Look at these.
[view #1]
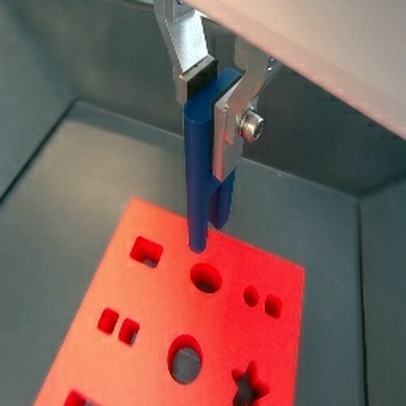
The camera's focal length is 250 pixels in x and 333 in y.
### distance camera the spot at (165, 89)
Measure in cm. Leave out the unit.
41.2

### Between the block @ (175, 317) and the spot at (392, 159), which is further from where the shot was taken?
spot at (392, 159)

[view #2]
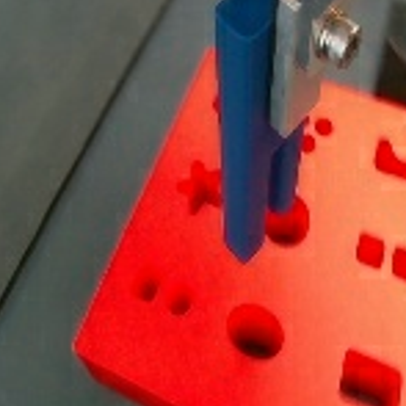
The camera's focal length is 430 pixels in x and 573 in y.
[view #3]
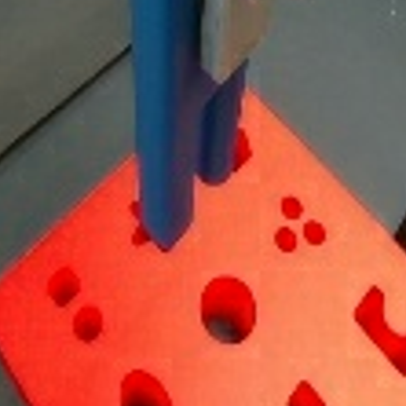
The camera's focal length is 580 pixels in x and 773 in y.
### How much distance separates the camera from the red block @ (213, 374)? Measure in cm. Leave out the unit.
35.2

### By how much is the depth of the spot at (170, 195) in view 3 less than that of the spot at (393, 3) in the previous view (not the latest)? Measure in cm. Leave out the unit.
25.3

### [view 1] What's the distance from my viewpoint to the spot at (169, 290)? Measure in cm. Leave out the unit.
27.8

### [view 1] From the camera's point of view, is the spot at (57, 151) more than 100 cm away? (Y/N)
N

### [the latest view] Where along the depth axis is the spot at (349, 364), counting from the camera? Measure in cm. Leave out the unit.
36.3

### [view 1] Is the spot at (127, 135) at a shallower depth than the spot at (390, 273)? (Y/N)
N

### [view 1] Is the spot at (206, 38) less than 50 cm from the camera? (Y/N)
Y

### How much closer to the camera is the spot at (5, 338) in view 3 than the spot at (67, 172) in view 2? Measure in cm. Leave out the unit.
5.5

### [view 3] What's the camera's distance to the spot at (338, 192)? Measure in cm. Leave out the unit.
41.3

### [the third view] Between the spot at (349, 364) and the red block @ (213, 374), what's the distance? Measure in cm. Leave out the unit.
8.3

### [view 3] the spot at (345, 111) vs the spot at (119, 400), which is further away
spot at (345, 111)

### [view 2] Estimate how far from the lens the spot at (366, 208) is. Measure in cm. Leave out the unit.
31.1

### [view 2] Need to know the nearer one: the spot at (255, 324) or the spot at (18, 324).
spot at (255, 324)

